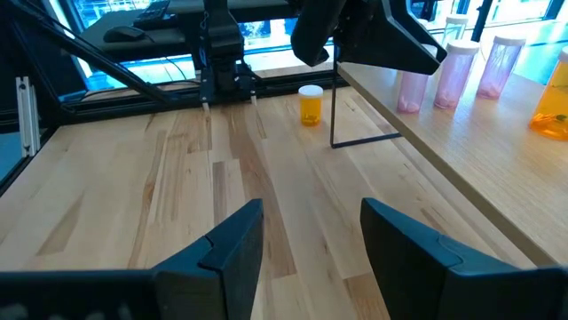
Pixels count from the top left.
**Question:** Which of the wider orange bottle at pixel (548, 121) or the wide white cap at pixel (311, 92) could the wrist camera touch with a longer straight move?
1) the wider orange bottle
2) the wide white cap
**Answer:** 2

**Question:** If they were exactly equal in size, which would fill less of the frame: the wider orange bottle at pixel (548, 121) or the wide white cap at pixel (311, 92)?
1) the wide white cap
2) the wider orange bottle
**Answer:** 1

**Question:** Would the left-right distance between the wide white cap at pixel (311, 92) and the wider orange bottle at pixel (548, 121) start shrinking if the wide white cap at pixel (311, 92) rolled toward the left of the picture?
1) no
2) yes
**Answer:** 1

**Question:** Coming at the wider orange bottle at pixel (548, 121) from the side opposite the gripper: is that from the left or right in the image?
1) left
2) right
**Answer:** 2

